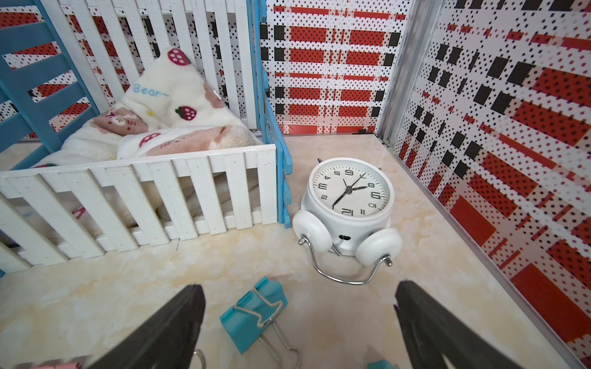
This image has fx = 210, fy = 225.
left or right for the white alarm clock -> Looks like right.
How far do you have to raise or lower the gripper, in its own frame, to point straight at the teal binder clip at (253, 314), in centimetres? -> Around 7.5 cm down, I think.
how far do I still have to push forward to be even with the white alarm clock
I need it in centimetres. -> Approx. 11.2 cm.
